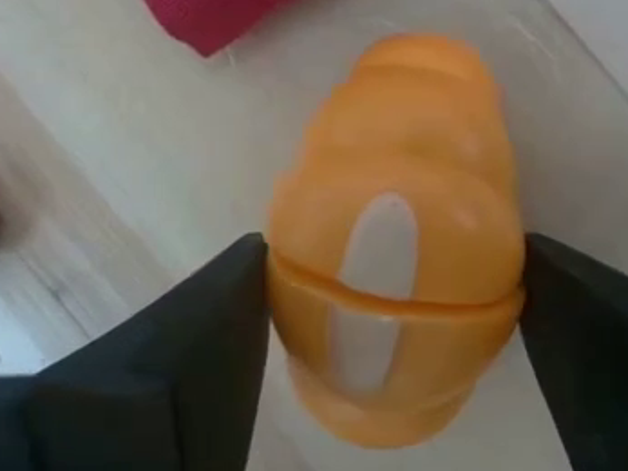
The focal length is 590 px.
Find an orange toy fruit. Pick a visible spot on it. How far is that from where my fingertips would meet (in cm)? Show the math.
Where the fingertips would meet: pixel (393, 251), depth: about 10.9 cm
Orange toy fruit: pixel (397, 229), depth: about 8.3 cm
Ahead = object depth - fingertip depth = 8.3 - 10.9 = -2.6 cm
Right of the fingertips: about -0.2 cm
Down from the fingertips: about -0.8 cm
Total distance = sqrt(ahead^2 + right^2 + down^2) = sqrt((-2.6)^2 + (-0.2)^2 + (-0.8)^2) = 2.7 cm
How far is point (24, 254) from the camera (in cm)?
12.1
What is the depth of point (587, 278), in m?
0.08
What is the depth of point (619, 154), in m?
0.10
